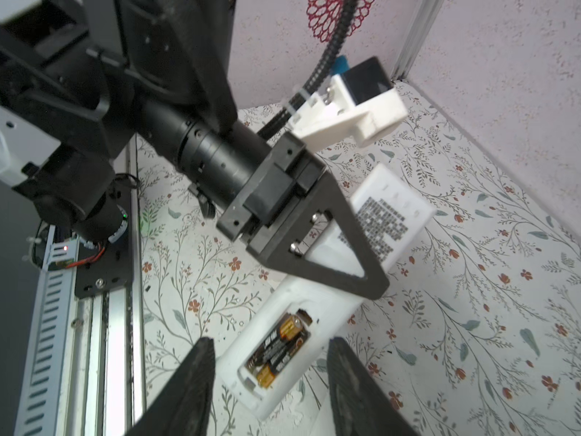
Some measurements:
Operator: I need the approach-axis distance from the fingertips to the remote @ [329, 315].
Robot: 5.3 centimeters
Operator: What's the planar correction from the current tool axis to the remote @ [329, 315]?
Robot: 3.9 centimeters right, then 4.2 centimeters down
